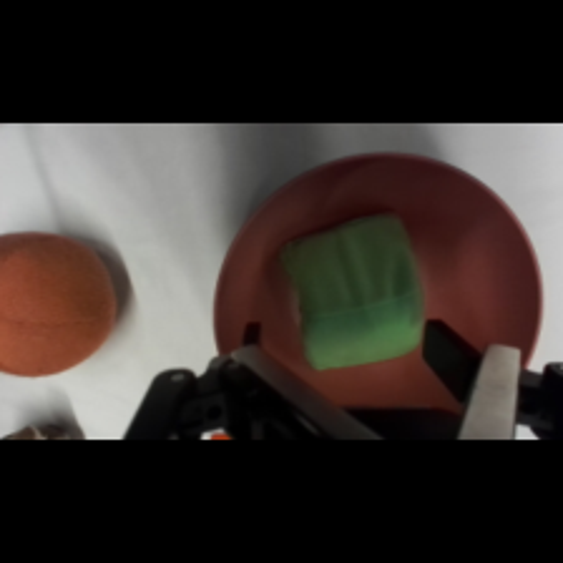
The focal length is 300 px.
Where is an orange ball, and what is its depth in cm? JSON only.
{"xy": [56, 297], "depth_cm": 17.4}
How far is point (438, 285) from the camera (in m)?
0.207
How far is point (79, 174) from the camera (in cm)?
20.9
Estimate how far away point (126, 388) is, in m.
0.244
